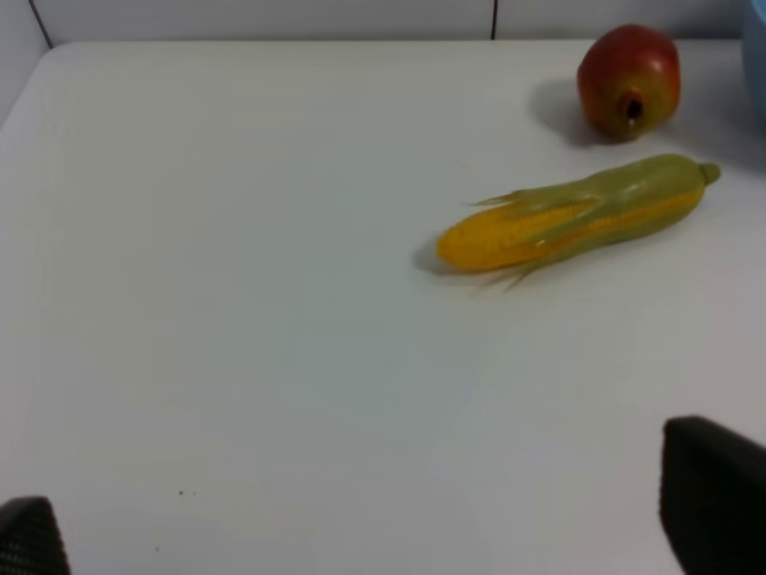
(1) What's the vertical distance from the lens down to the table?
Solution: 33 centimetres
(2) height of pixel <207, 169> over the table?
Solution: 0 centimetres
